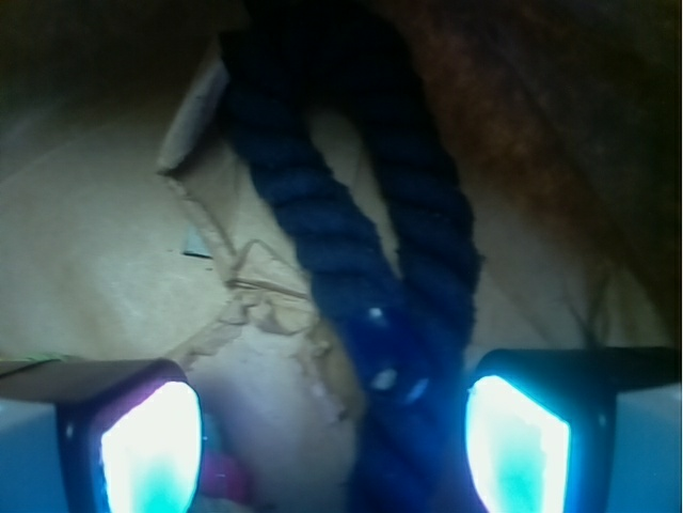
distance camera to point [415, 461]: 65 mm
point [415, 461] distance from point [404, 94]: 80 mm
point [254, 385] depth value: 80 mm
